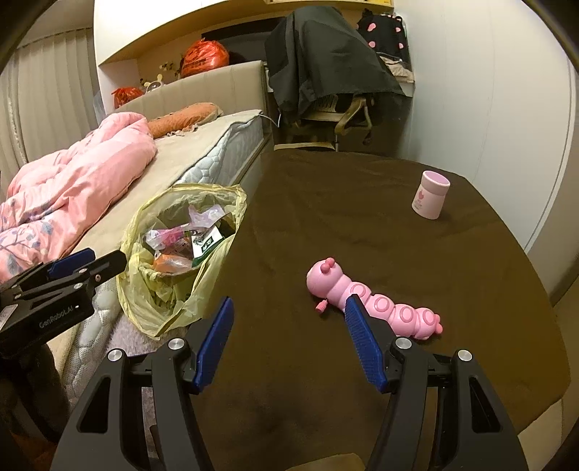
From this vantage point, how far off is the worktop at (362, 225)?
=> Looking through the camera, the worktop at (362, 225) is about 30.1 centimeters away.
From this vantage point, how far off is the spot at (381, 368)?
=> Looking through the camera, the spot at (381, 368) is about 6.5 centimeters away.
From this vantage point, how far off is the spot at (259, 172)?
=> Looking through the camera, the spot at (259, 172) is about 112.4 centimeters away.
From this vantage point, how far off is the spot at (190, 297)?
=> Looking through the camera, the spot at (190, 297) is about 24.2 centimeters away.
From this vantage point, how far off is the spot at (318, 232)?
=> Looking through the camera, the spot at (318, 232) is about 28.9 centimeters away.
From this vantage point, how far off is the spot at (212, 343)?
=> Looking through the camera, the spot at (212, 343) is about 8.0 centimeters away.
